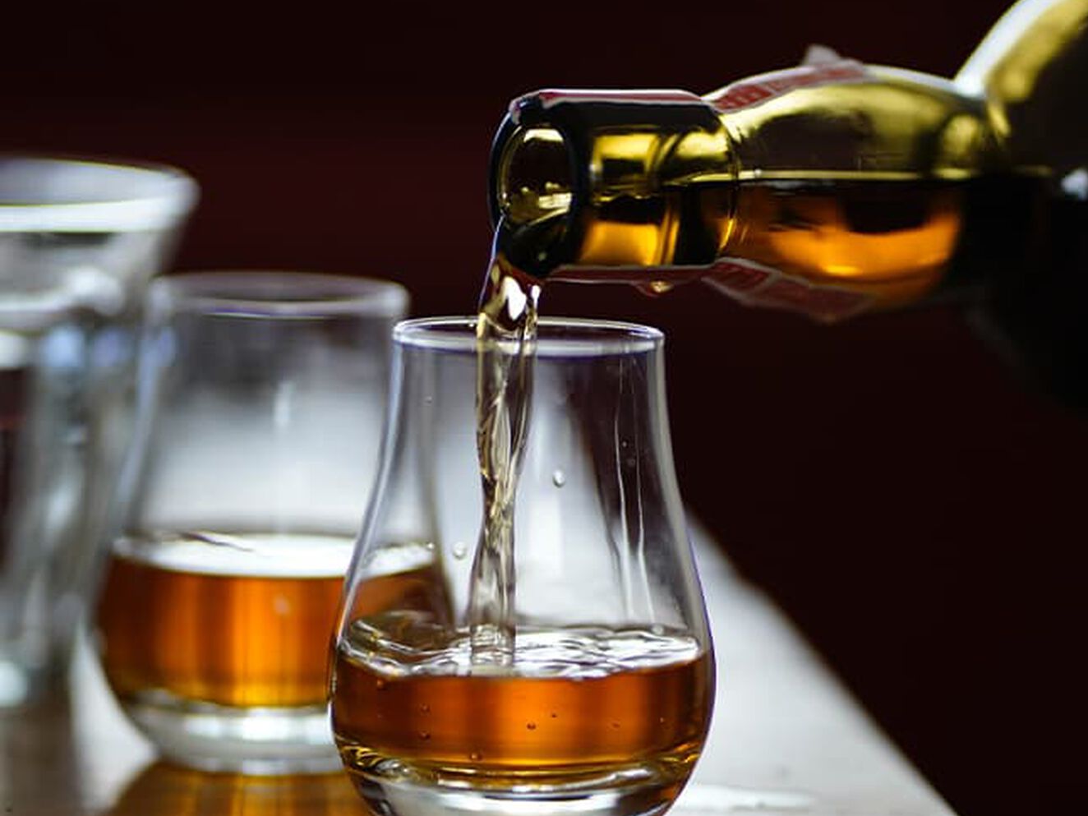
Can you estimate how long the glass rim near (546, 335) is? About 1.8 in
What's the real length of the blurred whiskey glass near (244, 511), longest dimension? About 3.7 in
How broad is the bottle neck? About 1.2 in
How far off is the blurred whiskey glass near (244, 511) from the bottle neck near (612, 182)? About 4.5 in
